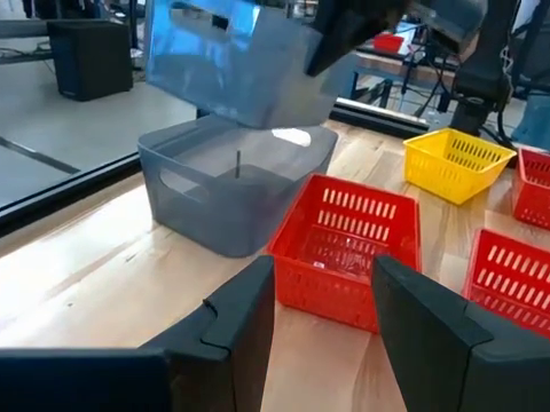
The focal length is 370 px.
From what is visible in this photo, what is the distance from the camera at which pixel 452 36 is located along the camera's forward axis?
0.273 m

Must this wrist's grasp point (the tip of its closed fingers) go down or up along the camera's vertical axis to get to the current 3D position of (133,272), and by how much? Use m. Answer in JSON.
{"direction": "down", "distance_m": 0.035}

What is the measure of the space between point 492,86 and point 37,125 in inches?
106.90

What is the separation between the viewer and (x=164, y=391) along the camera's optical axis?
1.39 inches

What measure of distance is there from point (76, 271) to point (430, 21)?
33.4 cm

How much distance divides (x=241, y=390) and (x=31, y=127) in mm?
2916

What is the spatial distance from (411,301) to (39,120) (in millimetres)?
3027

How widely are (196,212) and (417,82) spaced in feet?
4.176

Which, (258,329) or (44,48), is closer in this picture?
(258,329)

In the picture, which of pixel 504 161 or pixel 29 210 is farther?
pixel 504 161

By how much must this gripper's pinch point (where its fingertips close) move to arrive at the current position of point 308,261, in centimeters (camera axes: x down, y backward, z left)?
(3.1, -23.2, -1.5)

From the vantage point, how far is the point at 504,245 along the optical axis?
314 mm

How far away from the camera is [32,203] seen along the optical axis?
35.1 cm

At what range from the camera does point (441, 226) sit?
0.430 m

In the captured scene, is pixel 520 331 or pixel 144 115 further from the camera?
pixel 144 115

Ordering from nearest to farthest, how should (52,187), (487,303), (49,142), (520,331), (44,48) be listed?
1. (520,331)
2. (487,303)
3. (52,187)
4. (49,142)
5. (44,48)

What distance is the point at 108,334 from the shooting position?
256 millimetres

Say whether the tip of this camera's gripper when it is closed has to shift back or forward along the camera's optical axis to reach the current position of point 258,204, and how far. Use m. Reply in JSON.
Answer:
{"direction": "forward", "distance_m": 0.221}

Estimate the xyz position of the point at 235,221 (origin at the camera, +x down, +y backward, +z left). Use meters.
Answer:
(0.014, -0.332, 0.035)

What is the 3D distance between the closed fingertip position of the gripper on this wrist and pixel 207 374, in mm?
69

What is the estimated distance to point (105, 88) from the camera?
3.151 m

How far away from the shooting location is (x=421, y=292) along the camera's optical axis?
78 millimetres

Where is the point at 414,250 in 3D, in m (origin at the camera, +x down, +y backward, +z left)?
(0.035, -0.285, -0.109)

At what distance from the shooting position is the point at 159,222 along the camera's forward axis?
1.229 feet

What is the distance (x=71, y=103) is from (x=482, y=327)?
11.052ft

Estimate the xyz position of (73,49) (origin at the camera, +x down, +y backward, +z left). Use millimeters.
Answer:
(-1162, -2829, 1490)

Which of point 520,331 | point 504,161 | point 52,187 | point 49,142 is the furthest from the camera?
point 49,142
